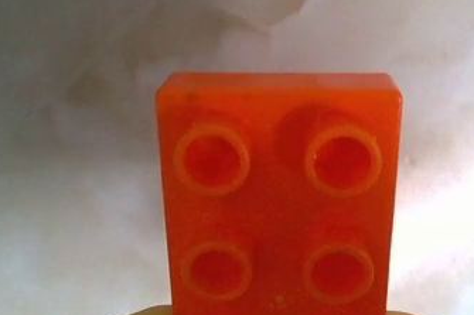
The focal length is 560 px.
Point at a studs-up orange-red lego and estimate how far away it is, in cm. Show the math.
Location: (278, 163)
Edge pixels: (170, 271), (386, 271)
Apparent size = 386 - 170 = 216 px
Real size ≈ 3.0 cm
Depth = focal length × real size / apparent size = 560 × 3.0 / 216 = 7.8 cm
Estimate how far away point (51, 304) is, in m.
0.14
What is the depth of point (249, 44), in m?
0.12
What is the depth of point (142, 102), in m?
0.12
